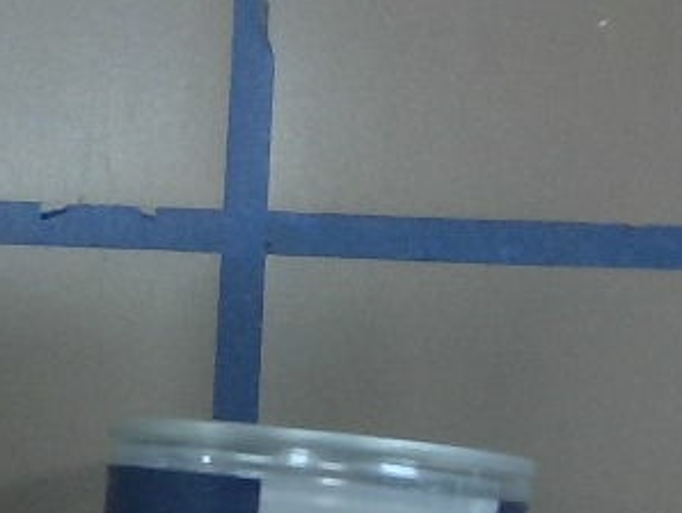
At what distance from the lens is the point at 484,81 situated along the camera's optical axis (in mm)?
243

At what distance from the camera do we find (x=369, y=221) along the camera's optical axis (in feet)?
0.77

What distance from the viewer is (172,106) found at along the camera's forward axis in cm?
24.1

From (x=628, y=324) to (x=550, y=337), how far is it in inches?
0.65

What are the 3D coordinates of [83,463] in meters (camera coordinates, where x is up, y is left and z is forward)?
(-0.044, 0.055, 0.222)

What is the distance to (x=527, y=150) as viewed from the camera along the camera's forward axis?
0.785 feet

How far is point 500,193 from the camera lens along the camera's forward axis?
0.24 m

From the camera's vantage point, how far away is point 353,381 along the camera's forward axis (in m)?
0.23

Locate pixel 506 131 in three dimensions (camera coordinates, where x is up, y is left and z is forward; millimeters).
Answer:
(27, -36, 240)

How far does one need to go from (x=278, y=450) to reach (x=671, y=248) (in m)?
0.11

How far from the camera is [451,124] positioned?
0.24 m

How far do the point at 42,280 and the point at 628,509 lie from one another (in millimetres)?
135

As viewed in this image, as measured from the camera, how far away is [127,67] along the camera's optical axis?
24.2cm

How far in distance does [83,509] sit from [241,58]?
4.17 inches

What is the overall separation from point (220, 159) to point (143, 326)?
0.04m

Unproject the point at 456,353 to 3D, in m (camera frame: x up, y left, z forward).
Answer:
(-0.021, -0.025, 0.229)

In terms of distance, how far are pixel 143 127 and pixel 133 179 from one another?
0.01 m

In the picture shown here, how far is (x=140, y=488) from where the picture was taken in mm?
159
